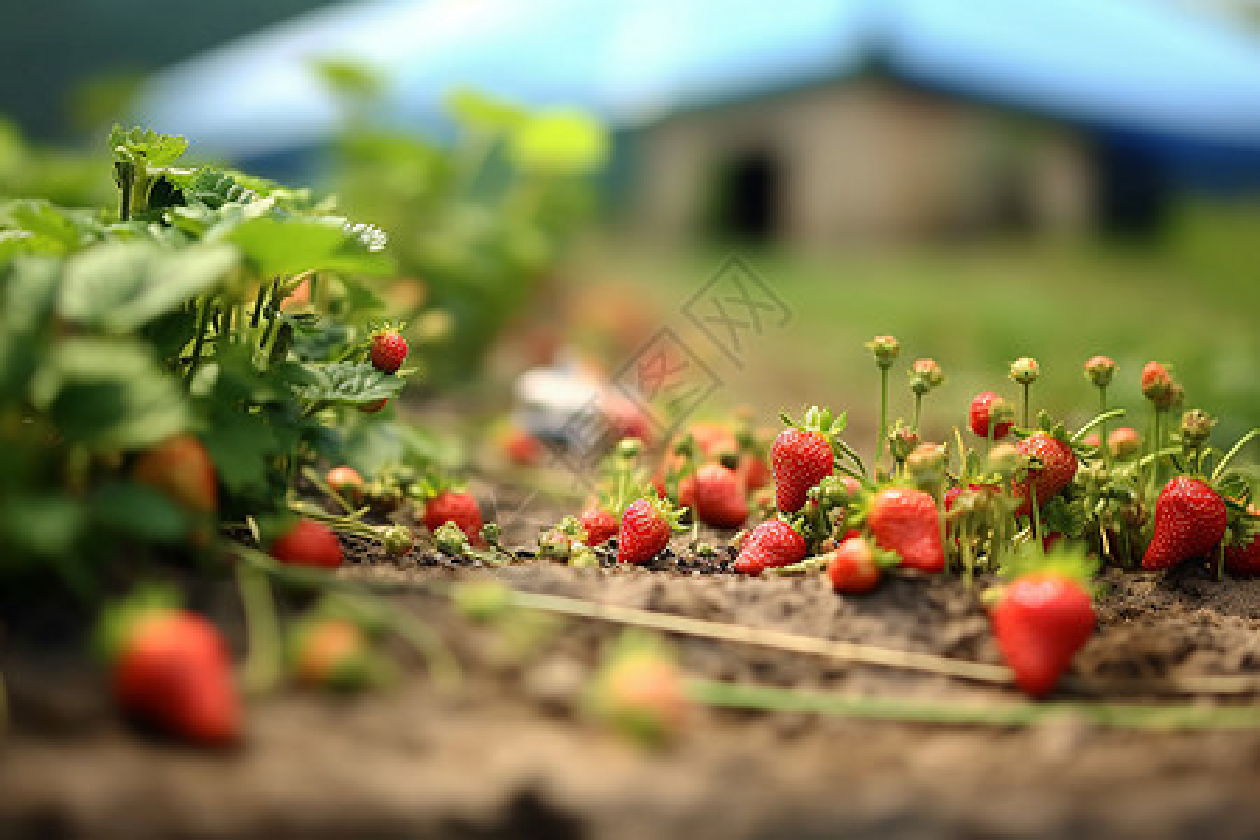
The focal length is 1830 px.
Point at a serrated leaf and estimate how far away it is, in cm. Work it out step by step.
Pixel: (138, 281)
Opposite edges: (57, 303), (236, 261)
Apparent span = √((236 − 57)² + (303 − 261)²) = 184 px
Actual span ≈ 5.0 cm
Depth = focal length × actual span ÷ apparent span = 1830 × 5.0 ÷ 184 = 49.7 cm
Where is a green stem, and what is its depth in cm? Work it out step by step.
Pixel: (259, 631)
Opposite edges: (253, 567), (264, 693)
Apparent span = √((264 − 253)² + (693 − 567)²) = 126 px
Actual span ≈ 3.5 cm
Depth = focal length × actual span ÷ apparent span = 1830 × 3.5 ÷ 126 = 50.8 cm
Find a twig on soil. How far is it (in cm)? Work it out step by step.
Pixel: (768, 639)
Opposite edges: (511, 595), (1009, 679)
Apparent span = √((1009 − 511)² + (679 − 595)²) = 505 px
Actual span ≈ 15.1 cm
Depth = focal length × actual span ÷ apparent span = 1830 × 15.1 ÷ 505 = 54.7 cm
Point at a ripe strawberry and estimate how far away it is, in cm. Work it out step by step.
Pixel: (177, 676)
Opposite edges: (133, 623), (231, 740)
Apparent span = √((231 − 133)² + (740 − 623)²) = 153 px
Actual span ≈ 3.9 cm
Depth = focal length × actual span ÷ apparent span = 1830 × 3.9 ÷ 153 = 46.6 cm
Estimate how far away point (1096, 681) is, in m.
0.552
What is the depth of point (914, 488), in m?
0.599
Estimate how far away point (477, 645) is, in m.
0.525
